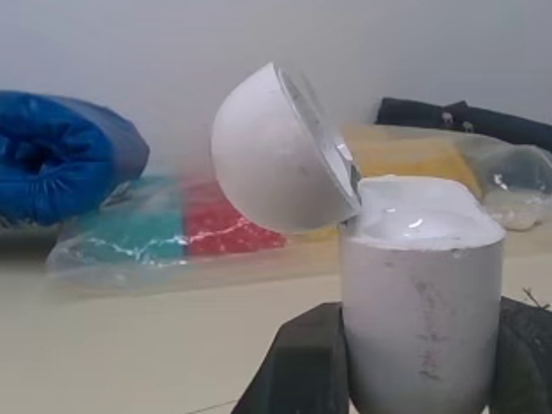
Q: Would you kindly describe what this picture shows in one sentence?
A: A white case with its domed lid open is held between dark gripper fingers, with a clear plastic bag of colourful items, a shiny blue bundle and a black item on the pale surface behind it.
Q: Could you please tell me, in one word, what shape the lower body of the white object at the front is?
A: Cylindrical
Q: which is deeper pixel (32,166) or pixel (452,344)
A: Pixel (32,166)
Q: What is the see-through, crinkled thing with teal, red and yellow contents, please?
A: A clear plastic bag
